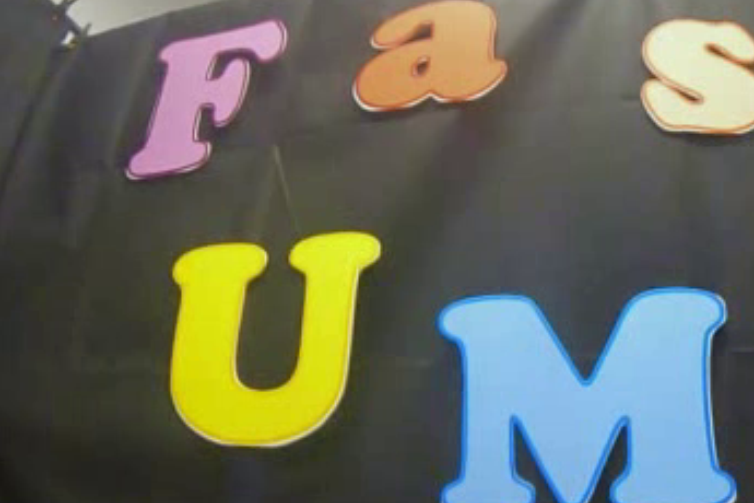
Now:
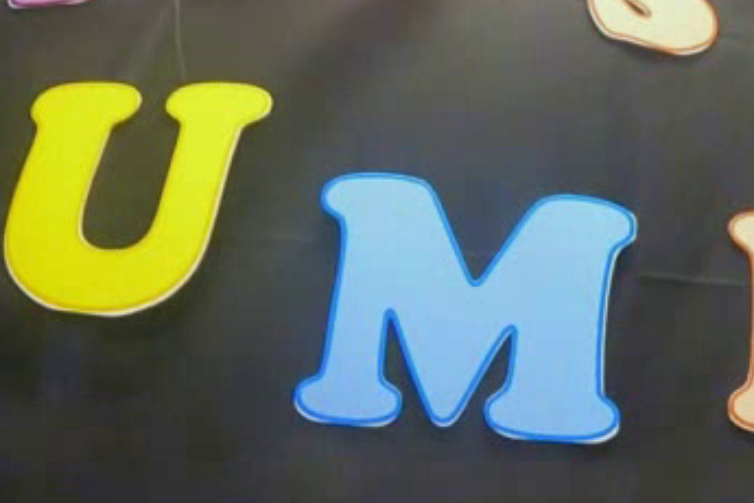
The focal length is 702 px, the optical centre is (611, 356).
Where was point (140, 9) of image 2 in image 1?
[248, 172]
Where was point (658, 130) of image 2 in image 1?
[732, 210]
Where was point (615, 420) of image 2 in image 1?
[732, 489]
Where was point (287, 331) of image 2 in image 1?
[427, 444]
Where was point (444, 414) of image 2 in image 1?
[574, 501]
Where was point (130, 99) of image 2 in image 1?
[256, 256]
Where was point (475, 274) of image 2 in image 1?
[585, 374]
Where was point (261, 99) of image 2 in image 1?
[370, 244]
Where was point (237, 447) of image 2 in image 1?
out of view
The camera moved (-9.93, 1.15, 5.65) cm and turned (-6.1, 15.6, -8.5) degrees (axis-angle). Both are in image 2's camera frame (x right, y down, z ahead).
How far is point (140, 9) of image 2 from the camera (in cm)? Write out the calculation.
Same point in image 1: (248, 172)
Lens distortion: too large to triangulate
Depth by eye ≈ 60.2 cm
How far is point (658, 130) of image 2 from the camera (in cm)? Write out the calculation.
Same point in image 1: (732, 210)
Lens distortion: too large to triangulate
Depth by eye ≈ 76.9 cm
